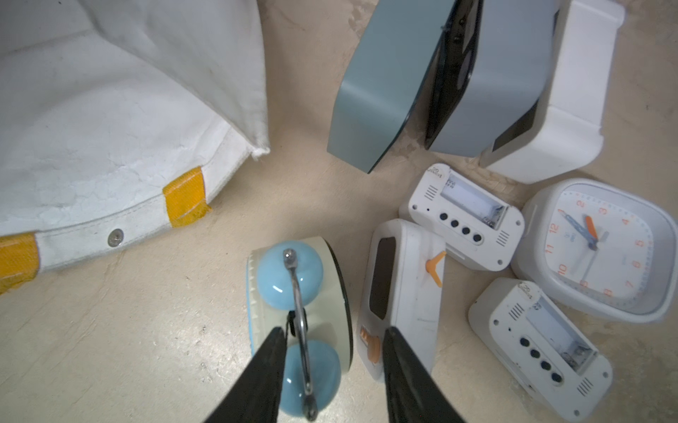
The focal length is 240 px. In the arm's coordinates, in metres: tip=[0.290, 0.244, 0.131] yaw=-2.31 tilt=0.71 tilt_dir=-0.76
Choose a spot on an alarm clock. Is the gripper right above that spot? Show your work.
Alarm clock: at (596, 251)
Spot straight below the gripper: (334, 306)
Gap right in the picture: about 0.198 m
Gap up in the picture: about 0.043 m
Picture right, in the arm's axes = (cos(yaw), sin(yaw)) = (cos(-2.31), sin(-2.31)) = (-0.674, -0.739)
Picture up, in the arm's axes = (-sin(yaw), cos(yaw)) = (0.739, -0.674)
Move = gap right * picture right + gap up * picture up = 0.198 * (-0.674, -0.739) + 0.043 * (0.739, -0.674) = (-0.102, -0.175) m
Target = tip + move = (0.290, 0.244) + (-0.102, -0.175) = (0.188, 0.069) m
Distance to move = sqrt((-0.102)^2 + (-0.175)^2) = 0.203 m
Lined up (within 0.02 m)? 0.203 >= 0.02, so no
